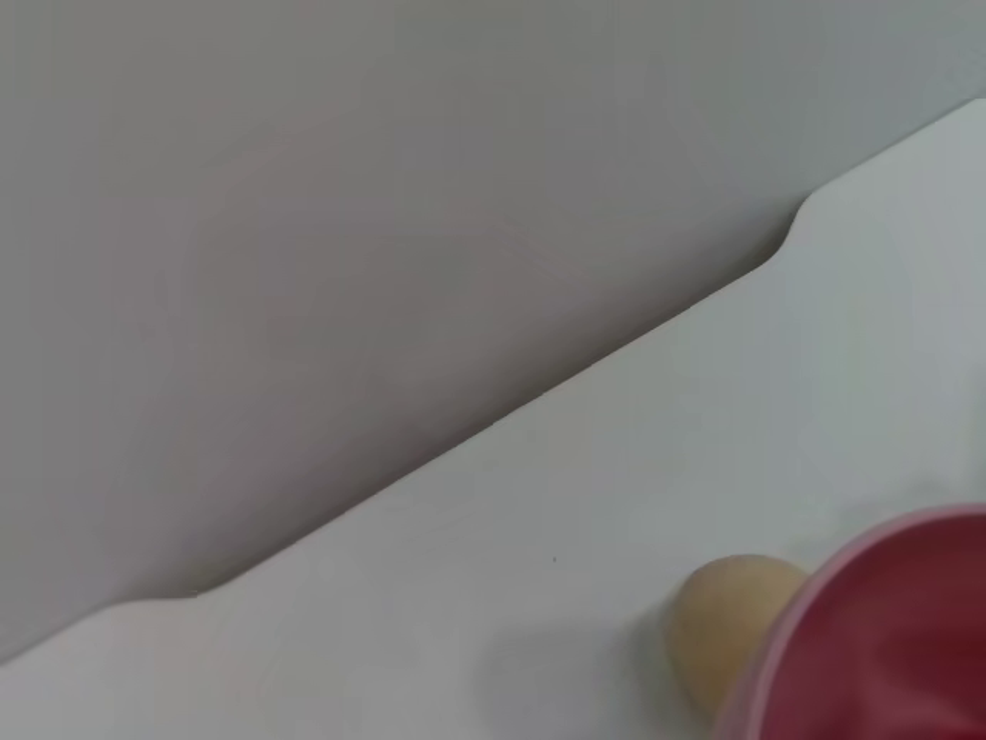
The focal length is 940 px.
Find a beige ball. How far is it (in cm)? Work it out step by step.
Pixel: (724, 625)
Opposite edges: (679, 680), (761, 555)
Size in the image = sqrt((761 - 679)**2 + (680 - 555)**2) = 149 px
Physical size ~ 5.2 cm
Depth = focal length * physical size / size in the image = 940 * 5.2 / 149 = 32.8 cm
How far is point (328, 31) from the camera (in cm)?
30.0
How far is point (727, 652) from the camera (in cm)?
30.9
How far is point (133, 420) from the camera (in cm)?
36.1
